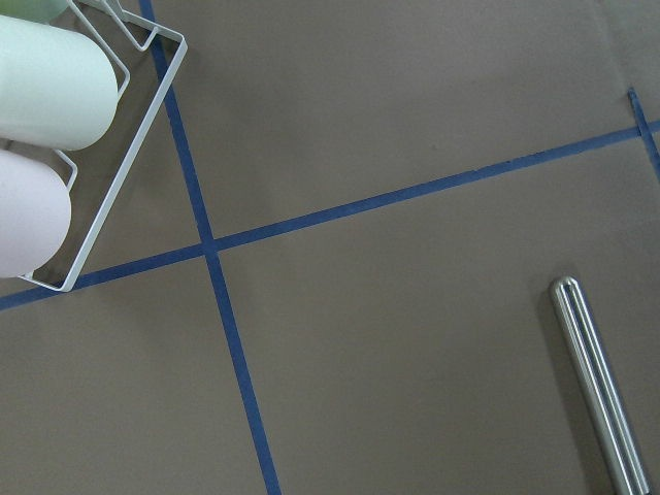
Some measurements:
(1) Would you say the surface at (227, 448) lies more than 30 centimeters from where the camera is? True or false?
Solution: true
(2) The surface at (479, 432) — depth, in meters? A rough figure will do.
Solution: Around 0.38 meters.
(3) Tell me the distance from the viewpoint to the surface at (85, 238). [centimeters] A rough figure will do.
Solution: Approximately 37 centimeters.
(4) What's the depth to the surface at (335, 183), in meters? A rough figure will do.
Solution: 0.40 meters, roughly.
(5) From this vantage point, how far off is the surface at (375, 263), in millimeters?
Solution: Close to 395 millimeters.
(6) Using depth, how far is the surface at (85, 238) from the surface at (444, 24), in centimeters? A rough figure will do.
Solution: They're about 36 centimeters apart.
